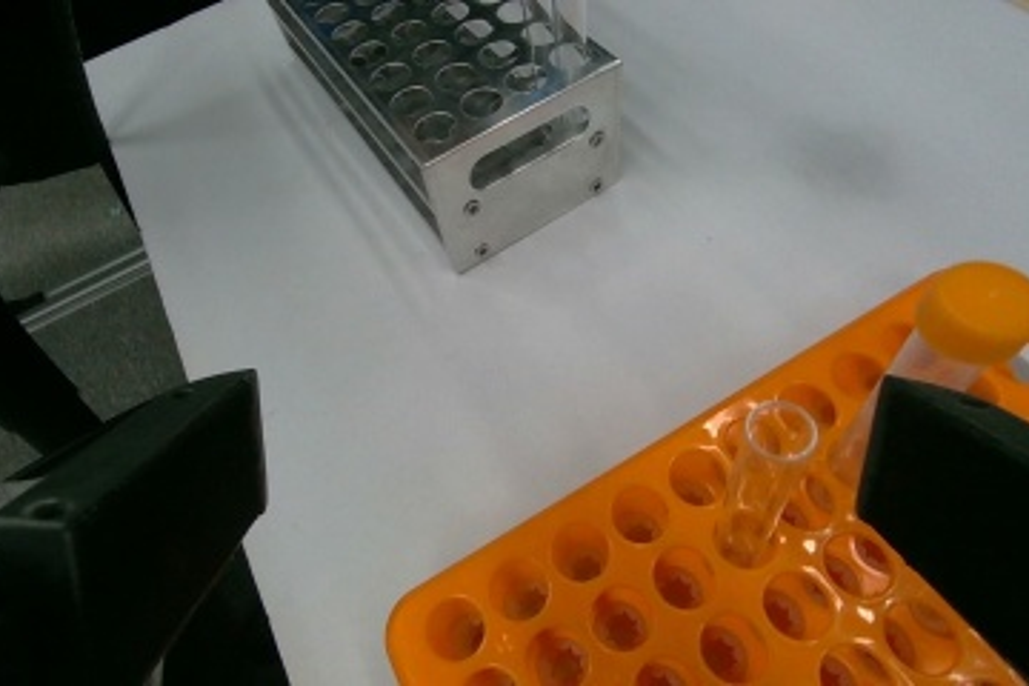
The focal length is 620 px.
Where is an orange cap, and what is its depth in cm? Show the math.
Position in the image: (984, 307)
Edge pixels: (940, 350), (1019, 272)
Span in pixels = sqrt((1019 - 940)^2 + (350 - 272)^2) = 111 px
Actual span: about 2.3 cm
Depth = focal length * actual span / span in pixels = 620 * 2.3 / 111 = 12.8 cm
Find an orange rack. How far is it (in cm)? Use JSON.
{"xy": [601, 598], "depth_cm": 18.8}
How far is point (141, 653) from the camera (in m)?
0.064
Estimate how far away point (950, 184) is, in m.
0.301
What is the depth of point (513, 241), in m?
0.321
